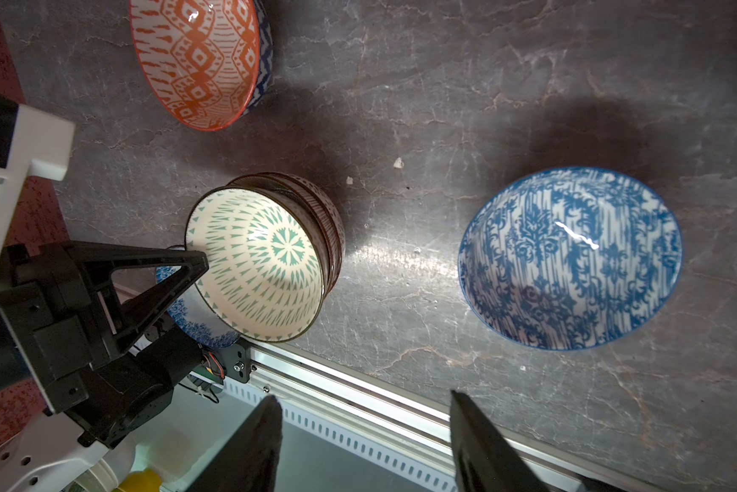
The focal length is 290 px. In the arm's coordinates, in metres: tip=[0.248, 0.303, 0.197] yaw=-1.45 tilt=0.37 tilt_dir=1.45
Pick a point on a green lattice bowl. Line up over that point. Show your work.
Green lattice bowl: pixel (260, 287)
Going straight down, the gripper lands at: (436, 234)
Gap right in the picture ≈ -0.141 m
Gap up in the picture ≈ -0.042 m
Picture right, in the arm's axes = (cos(yaw), sin(yaw)) = (cos(-1.45), sin(-1.45)) = (0.121, -0.993)
Picture up, in the arm's axes = (-sin(yaw), cos(yaw)) = (0.993, 0.121)
Move = gap right × picture right + gap up × picture up = -0.141 × (0.121, -0.993) + (-0.042) × (0.993, 0.121) = (-0.059, 0.135) m
Target = tip + move = (0.248, 0.303) + (-0.059, 0.135) = (0.189, 0.438) m
Distance to move = √((-0.059)² + 0.135²) = 0.147 m
Lined up before the move (within 0.02 m)? 0.147 ≥ 0.02, so no
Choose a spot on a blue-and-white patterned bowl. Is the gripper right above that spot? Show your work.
Blue-and-white patterned bowl: pixel (571, 248)
Going straight down, the gripper lands at: (436, 234)
Gap right in the picture ≈ 0.100 m
Gap up in the picture ≈ 0.004 m
Picture right, in the arm's axes = (cos(yaw), sin(yaw)) = (cos(-1.45), sin(-1.45)) = (0.121, -0.993)
Picture up, in the arm's axes = (-sin(yaw), cos(yaw)) = (0.993, 0.121)
Move = gap right × picture right + gap up × picture up = 0.100 × (0.121, -0.993) + 0.004 × (0.993, 0.121) = (0.016, -0.099) m
Target = tip + move = (0.248, 0.303) + (0.016, -0.099) = (0.264, 0.204) m
Distance to move = √(0.016² + (-0.099)²) = 0.100 m
Lined up (within 0.02 m)? 0.100 ≥ 0.02, so no
